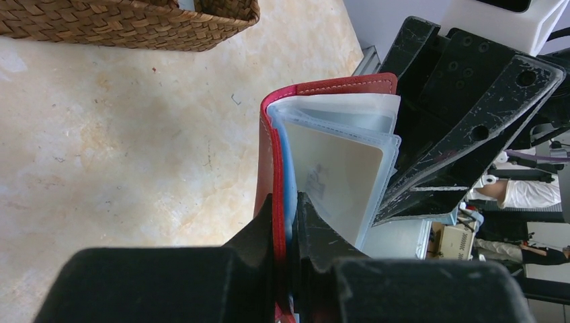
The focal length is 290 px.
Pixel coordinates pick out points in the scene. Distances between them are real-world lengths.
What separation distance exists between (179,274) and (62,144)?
241mm

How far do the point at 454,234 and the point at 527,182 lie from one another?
66.03 inches

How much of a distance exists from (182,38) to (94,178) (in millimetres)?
141

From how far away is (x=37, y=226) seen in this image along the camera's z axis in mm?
200

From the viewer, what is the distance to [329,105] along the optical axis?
149 mm

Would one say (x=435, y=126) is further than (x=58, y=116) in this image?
No

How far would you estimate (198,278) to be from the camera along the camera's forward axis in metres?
0.03

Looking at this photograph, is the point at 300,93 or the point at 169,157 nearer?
the point at 300,93

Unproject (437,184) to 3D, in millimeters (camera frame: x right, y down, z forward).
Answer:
(90, 14, 175)

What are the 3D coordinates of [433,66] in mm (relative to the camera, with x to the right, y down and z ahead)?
(95, -63, 190)

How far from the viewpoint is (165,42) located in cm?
25.9

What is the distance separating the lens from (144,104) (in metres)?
0.27

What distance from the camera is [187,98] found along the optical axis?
30.1 cm

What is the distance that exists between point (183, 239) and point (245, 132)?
143mm

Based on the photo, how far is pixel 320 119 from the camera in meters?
0.15

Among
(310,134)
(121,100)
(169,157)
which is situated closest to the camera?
(310,134)

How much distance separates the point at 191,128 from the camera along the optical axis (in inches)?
11.87

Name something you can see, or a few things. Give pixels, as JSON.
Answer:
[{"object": "card", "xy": [336, 171]}]
